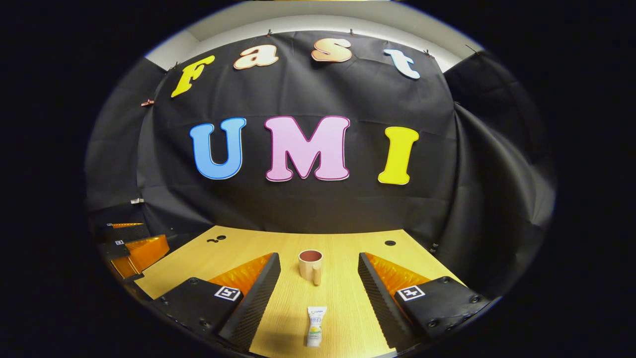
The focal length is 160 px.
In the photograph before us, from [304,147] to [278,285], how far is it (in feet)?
1.927

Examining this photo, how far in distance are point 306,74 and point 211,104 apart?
0.483 m

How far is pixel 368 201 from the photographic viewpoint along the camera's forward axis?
0.717 meters

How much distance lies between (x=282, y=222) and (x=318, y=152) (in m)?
0.426

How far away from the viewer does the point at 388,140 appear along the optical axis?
0.640m

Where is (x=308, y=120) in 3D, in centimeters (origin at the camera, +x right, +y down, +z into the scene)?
(-4.0, -29.4, 61.4)

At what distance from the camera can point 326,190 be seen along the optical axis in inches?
27.46

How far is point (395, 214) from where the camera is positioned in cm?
73.9

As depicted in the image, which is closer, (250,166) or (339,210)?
(250,166)

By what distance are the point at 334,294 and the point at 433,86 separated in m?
1.160

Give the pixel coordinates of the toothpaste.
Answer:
(315, 326)

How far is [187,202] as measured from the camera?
705 mm

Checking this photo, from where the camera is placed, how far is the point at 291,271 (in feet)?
1.559

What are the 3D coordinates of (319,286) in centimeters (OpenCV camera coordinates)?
(0.3, 36.1, 39.7)

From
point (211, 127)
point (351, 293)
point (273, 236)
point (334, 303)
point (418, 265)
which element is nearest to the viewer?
point (334, 303)

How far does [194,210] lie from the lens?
28.89 inches

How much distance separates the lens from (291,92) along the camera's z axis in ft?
1.890

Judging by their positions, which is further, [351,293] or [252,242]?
[252,242]
